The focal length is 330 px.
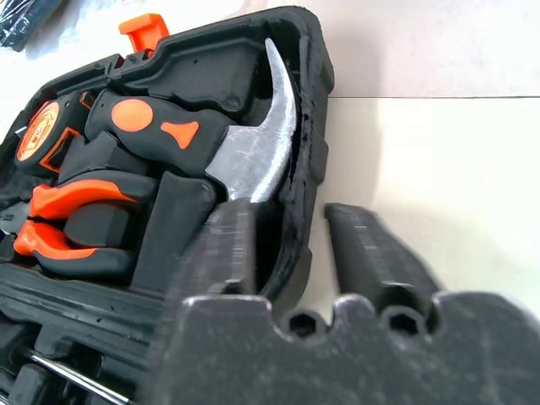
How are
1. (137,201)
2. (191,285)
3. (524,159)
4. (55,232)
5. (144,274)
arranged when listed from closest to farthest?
(191,285) → (524,159) → (144,274) → (137,201) → (55,232)

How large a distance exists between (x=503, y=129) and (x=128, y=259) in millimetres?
153

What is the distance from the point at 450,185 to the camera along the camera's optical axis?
11.8cm

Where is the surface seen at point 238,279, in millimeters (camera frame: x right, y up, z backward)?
(-6, -16, -67)

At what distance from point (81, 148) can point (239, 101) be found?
106mm

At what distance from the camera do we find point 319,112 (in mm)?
122

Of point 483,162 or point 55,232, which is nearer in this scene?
point 483,162

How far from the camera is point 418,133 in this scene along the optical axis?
5.12 inches

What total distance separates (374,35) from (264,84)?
58 millimetres

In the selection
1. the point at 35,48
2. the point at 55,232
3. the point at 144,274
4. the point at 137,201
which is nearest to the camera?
the point at 144,274

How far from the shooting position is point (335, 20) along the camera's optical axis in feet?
0.57

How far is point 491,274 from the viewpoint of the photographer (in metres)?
0.10

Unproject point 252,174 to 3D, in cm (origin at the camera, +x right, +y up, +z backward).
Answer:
(-0.6, 1.0, -12.7)

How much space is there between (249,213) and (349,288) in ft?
0.12

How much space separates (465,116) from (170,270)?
0.13 meters

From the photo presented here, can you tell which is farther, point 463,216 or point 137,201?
point 137,201

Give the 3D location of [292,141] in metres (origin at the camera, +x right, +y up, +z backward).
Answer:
(0.009, 0.022, -0.123)

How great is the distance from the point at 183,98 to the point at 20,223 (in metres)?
0.13

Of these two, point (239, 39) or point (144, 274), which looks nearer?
point (144, 274)

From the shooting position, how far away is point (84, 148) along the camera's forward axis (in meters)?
0.19

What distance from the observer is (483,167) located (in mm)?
115

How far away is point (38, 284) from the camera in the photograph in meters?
0.16

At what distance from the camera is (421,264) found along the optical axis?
70 mm
